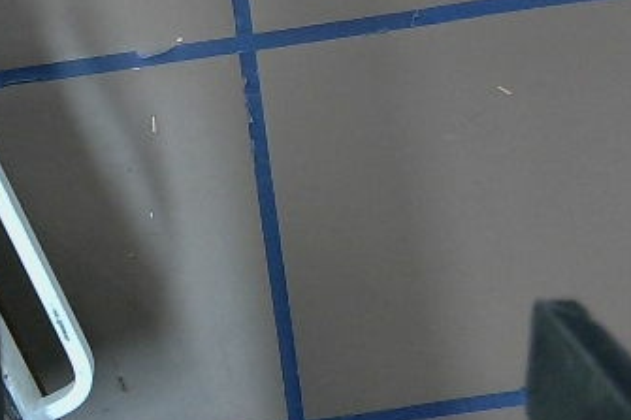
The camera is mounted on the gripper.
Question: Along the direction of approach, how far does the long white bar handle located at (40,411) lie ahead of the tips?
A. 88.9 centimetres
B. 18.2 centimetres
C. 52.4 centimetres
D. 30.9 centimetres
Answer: B

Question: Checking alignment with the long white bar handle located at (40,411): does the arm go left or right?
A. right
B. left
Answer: B

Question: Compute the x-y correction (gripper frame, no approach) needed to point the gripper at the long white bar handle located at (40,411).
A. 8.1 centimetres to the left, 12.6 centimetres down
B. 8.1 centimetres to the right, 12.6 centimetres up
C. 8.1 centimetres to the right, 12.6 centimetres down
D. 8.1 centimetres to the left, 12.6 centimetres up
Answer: A

